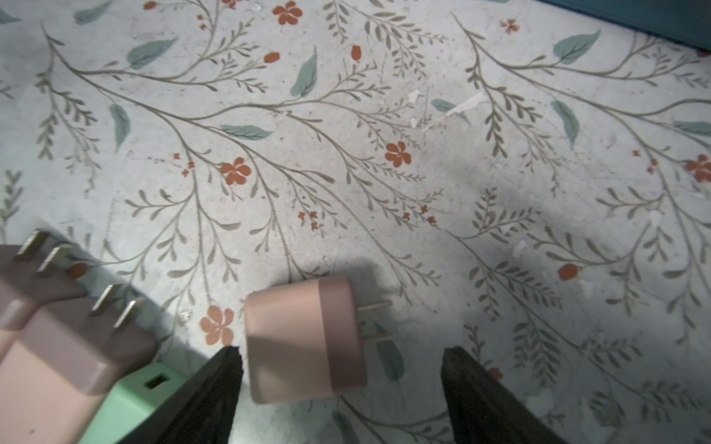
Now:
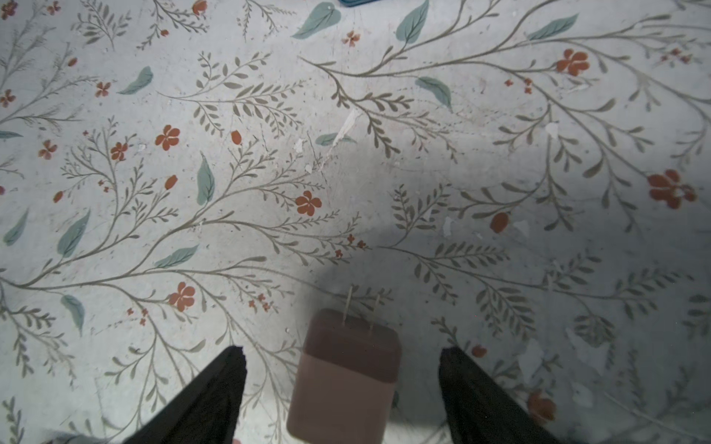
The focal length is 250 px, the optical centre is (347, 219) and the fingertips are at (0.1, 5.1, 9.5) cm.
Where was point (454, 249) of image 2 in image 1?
[516, 273]
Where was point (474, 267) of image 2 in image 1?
[527, 298]
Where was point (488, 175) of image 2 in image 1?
[578, 225]
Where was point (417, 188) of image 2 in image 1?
[507, 199]
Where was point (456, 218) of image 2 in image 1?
[531, 246]
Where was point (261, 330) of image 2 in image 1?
[300, 244]
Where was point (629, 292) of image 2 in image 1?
[653, 396]
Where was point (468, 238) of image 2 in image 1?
[532, 270]
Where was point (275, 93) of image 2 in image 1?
[413, 33]
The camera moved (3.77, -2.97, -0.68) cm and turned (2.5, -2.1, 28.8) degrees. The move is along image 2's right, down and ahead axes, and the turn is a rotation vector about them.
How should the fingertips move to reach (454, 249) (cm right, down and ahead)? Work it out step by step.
In image 1: (516, 273)
Lens distortion: small
With the camera's turn undone = (516, 273) rotated by (-2.5, 2.1, -28.8) degrees = (538, 192)
Disparity in x = 538 − 454 = 84 px
Pixels from centre = 538 − 347 = 191 px
Depth = (focal length × move right − pixels from centre × move ahead) / disparity = (250 × 3.77 − 191 × (-0.68)) / 84 = (942.5 − (-129.88)) / 84 = 1072.38 / 84 = 12.8 cm
Right of the camera = (x − centre x) × depth / focal length = (454 − 347) × 12.8 / 250 = 5.5 cm
Down from the camera = (y − centre y) × depth / focal length = (249 − 219) × 12.8 / 250 = 1.5 cm
Offset = (right, down, depth) − fingertips = (5.5, 1.5, 12.8) − (0.1, 5.1, 9.5) = (5.4, -3.6, 3.3) cm
Would the fingertips close on that exact spot? no
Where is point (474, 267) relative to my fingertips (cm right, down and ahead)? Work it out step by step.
In image 1: (527, 298)
Lens distortion: small
With the camera's turn undone = (527, 298) rotated by (-2.5, 2.1, -28.8) degrees = (562, 209)
Disparity in x = 562 − 474 = 88 px
Pixels from centre = 562 − 347 = 215 px
Depth = (focal length × move right − pixels from centre × move ahead) / disparity = (250 × 3.77 − 215 × (-0.68)) / 88 = (942.5 − (-146.2)) / 88 = 1088.7 / 88 = 12.4 cm
Right of the camera ≈ 6.3 cm
Down from the camera ≈ 2.2 cm
Offset = (right, down, depth) − fingertips = (6.3, 2.2, 12.4) − (0.1, 5.1, 9.5) = (6.2, -2.9, 2.9) cm
Would the fingertips close on that exact spot? no
